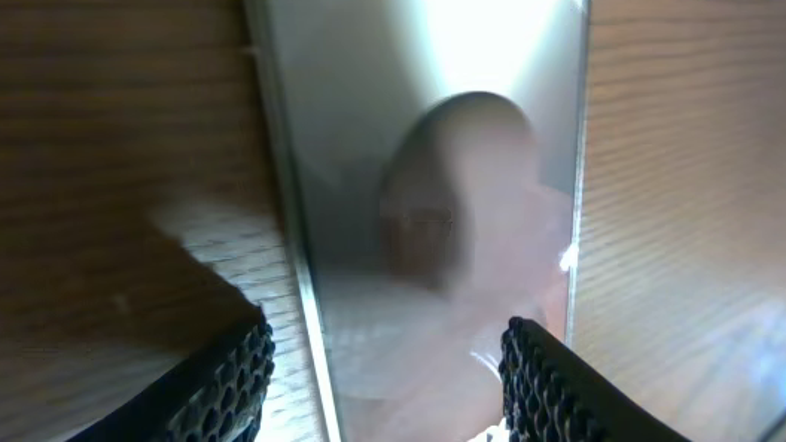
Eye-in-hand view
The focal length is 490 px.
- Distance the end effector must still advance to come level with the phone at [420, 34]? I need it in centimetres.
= 2.0
